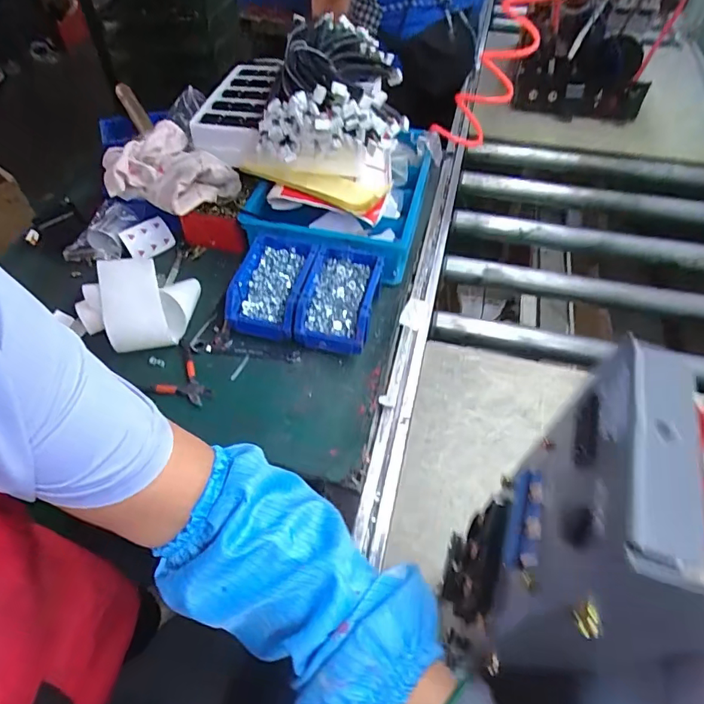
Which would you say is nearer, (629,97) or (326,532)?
(326,532)

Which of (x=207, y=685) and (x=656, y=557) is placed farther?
(x=207, y=685)

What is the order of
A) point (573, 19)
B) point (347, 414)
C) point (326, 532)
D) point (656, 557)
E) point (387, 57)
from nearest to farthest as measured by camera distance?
1. point (656, 557)
2. point (326, 532)
3. point (347, 414)
4. point (387, 57)
5. point (573, 19)

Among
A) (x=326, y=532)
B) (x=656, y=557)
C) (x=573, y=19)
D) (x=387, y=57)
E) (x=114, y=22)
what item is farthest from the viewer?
(x=114, y=22)

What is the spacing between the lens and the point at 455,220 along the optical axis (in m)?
0.95

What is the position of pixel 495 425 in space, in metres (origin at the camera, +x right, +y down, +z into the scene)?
(0.194, 0.099, 0.648)

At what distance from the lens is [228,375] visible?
67.4 centimetres

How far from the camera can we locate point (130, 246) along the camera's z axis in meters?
0.80

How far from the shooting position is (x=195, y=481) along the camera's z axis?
30.5 centimetres

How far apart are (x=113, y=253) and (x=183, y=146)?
0.734ft

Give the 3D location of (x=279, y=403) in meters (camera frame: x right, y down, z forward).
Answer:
(-0.100, 0.070, 0.651)

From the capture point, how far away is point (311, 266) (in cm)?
74.4

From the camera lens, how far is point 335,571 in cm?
25.8

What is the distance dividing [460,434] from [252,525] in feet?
1.36

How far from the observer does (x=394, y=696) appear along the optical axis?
0.24 m

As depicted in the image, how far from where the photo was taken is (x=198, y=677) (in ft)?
3.39

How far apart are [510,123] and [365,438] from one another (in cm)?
92.1

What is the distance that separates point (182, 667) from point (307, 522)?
101.1cm

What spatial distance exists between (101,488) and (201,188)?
2.196ft

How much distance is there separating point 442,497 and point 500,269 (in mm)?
458

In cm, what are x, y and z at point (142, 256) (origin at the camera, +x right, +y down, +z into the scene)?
(-36.6, -16.7, 82.7)

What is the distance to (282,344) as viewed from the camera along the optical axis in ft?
2.27
